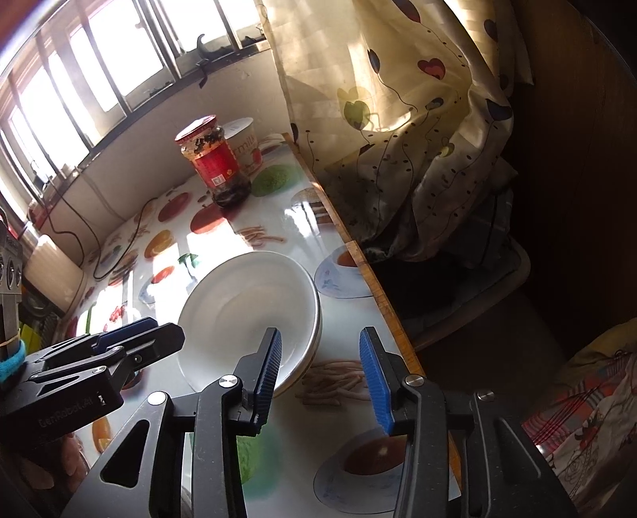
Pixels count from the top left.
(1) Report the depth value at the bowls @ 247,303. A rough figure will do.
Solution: 18 centimeters.
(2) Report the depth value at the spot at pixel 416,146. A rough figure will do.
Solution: 35 centimeters.
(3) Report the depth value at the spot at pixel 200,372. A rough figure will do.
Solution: 14 centimeters.
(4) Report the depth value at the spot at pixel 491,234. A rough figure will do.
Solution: 43 centimeters.
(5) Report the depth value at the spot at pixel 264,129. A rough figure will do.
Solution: 48 centimeters.
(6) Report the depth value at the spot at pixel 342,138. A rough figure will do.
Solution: 38 centimeters.
